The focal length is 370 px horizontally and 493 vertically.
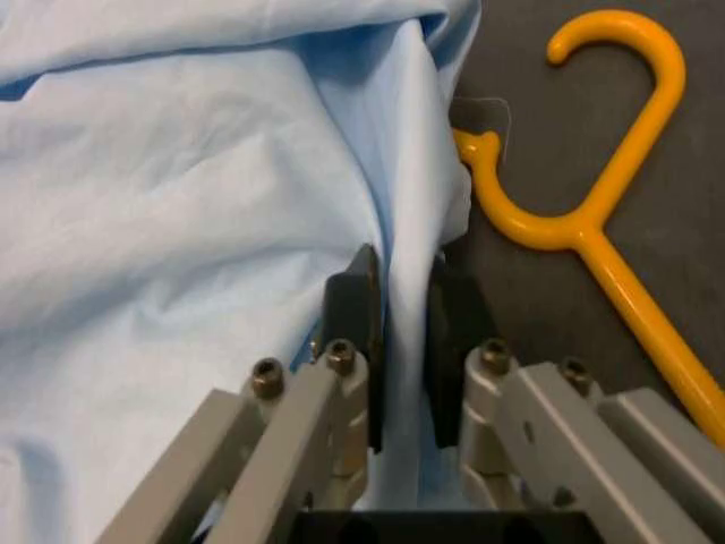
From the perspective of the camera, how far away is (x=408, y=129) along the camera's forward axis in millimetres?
124

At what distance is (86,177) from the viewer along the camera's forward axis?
167 mm

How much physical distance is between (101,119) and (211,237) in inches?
2.79

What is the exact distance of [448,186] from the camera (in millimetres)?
126

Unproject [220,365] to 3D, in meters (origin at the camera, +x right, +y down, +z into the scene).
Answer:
(-0.055, 0.028, 0.147)

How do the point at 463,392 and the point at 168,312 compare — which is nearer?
the point at 463,392

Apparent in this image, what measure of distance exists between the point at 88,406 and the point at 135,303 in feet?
0.13

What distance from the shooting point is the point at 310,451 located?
0.07m

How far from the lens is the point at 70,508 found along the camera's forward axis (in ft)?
0.48

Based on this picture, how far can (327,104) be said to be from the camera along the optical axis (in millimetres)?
156

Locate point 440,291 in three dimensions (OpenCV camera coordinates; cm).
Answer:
(2.4, 0.4, 10.8)

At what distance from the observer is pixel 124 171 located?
16.4cm

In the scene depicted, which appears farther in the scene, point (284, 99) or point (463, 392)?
point (284, 99)

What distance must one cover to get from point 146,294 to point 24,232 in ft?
0.22

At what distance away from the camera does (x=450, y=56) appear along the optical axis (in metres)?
0.14

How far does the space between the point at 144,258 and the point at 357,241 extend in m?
0.09

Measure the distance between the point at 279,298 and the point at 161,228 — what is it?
0.06 m

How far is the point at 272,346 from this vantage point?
0.14 meters

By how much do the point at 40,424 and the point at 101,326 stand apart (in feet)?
0.14

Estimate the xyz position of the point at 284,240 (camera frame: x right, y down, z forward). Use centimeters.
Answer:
(-3.0, -1.0, 14.8)

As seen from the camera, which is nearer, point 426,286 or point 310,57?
point 426,286
